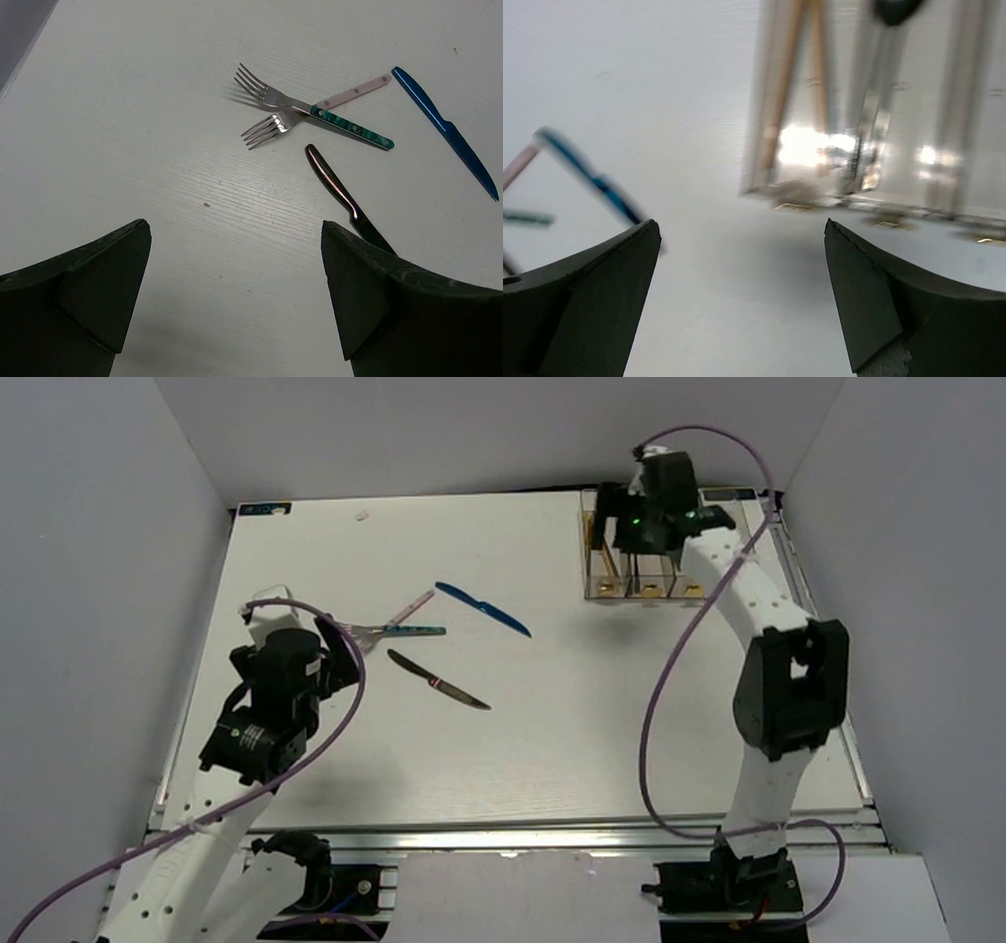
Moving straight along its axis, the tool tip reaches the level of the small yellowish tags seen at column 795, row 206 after 0.106 m.
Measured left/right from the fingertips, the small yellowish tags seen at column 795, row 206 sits 0.047 m to the right.
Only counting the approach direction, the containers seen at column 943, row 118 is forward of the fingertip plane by 0.147 m.
